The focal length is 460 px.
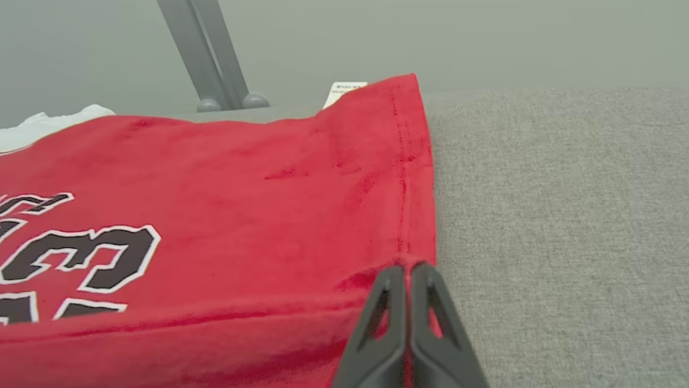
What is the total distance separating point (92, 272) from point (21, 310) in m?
0.033

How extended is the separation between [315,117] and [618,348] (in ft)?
0.752

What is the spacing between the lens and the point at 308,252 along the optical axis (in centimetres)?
21.7

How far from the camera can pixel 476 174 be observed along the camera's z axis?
260mm

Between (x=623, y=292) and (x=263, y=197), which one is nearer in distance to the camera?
(x=623, y=292)

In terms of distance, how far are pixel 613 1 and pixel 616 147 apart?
402 mm

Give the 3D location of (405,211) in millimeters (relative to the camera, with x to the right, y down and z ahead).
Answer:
(29, 9, 214)

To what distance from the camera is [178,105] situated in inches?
29.14

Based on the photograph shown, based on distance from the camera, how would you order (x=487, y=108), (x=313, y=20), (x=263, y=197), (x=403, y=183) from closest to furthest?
(x=403, y=183) → (x=263, y=197) → (x=487, y=108) → (x=313, y=20)

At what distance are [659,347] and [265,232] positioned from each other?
7.08 inches

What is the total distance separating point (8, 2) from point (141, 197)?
578 mm

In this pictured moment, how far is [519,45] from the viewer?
612 mm

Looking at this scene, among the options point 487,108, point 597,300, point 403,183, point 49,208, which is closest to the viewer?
point 597,300

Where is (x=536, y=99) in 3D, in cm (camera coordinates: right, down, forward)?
(13.5, -6.6, 32.1)

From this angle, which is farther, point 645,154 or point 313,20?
point 313,20

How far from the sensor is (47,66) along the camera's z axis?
0.730 metres

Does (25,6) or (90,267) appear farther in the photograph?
(25,6)

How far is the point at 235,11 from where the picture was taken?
2.120ft

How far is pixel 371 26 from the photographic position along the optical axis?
2.062 feet

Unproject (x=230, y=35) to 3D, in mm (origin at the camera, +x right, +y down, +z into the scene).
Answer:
(-151, -212, 667)

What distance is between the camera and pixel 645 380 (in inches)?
5.91

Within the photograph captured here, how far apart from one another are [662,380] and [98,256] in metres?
0.257

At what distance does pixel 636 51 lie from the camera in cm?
59.1
